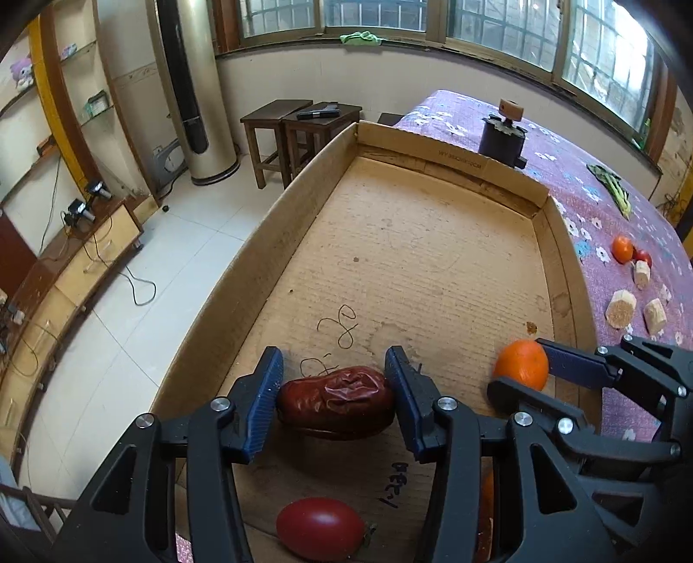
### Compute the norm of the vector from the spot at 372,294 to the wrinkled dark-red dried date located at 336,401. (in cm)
7.3 cm

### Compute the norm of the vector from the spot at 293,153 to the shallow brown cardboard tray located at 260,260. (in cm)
131.4 cm

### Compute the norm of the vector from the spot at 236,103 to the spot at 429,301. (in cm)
194.7 cm

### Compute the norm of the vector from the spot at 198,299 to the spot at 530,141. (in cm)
125.8 cm

